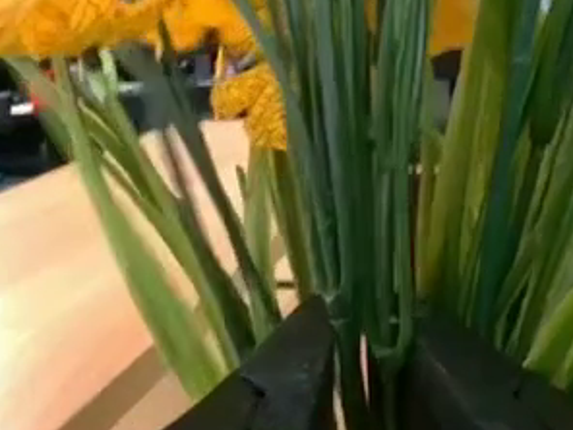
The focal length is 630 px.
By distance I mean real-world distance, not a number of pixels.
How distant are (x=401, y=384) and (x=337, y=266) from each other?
2.0 cm

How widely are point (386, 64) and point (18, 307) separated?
17.2 cm

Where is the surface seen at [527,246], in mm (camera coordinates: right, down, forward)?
(37, 5, 95)

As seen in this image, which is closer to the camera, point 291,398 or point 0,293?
point 291,398

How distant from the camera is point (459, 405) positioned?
0.229 ft

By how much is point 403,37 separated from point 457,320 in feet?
0.142

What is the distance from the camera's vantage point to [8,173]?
433.4 cm

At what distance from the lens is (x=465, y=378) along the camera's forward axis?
7.4 cm

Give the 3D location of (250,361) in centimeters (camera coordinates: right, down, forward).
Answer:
(-0.4, 1.8, 7.9)

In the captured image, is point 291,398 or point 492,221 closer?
point 291,398

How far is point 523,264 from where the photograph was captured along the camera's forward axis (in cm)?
9.6

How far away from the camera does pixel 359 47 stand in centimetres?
9.0

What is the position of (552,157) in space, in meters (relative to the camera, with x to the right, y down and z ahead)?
(0.040, -0.009, 0.093)

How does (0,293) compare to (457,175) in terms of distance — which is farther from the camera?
(0,293)

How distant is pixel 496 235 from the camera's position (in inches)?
3.73

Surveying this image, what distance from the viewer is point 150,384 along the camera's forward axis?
0.561ft

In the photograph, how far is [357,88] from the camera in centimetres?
9.1

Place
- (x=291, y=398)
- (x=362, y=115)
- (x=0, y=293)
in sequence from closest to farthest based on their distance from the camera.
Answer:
(x=291, y=398), (x=362, y=115), (x=0, y=293)

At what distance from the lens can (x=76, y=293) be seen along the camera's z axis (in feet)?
0.720

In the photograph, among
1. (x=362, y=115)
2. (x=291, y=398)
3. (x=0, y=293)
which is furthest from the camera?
(x=0, y=293)

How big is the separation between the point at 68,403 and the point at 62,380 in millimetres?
12

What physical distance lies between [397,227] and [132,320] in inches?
4.89

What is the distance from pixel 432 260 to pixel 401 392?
0.067ft
